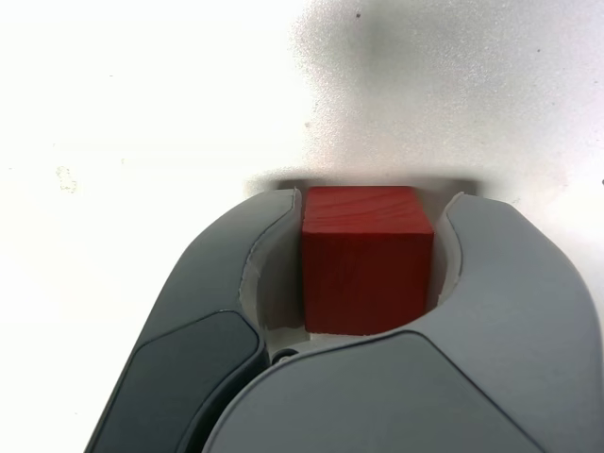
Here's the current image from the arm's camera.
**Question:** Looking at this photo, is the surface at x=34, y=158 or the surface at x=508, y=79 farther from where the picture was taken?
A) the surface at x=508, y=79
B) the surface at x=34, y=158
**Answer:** B)

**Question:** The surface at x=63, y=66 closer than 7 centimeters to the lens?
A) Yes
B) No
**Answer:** B)

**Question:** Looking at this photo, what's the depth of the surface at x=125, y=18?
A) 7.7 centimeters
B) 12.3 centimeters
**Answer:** B)

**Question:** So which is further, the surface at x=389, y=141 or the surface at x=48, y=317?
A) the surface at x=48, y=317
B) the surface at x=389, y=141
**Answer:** A)

